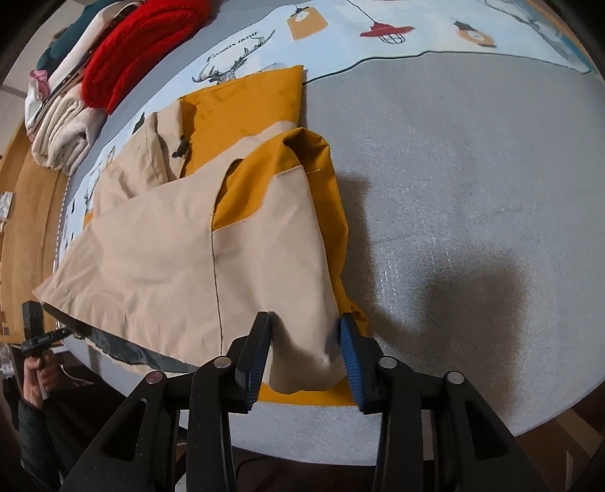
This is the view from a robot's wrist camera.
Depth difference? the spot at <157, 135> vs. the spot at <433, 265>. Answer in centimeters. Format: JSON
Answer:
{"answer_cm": 9.0}
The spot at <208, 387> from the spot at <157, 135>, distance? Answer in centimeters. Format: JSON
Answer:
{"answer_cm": 33.5}
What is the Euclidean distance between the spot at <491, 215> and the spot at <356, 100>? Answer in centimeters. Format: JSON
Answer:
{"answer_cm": 16.9}
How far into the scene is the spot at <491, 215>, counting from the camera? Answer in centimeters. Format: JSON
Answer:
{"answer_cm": 14.5}
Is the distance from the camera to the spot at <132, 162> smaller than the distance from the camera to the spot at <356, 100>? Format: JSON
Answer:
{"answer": false}
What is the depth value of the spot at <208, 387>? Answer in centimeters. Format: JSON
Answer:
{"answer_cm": 6.3}
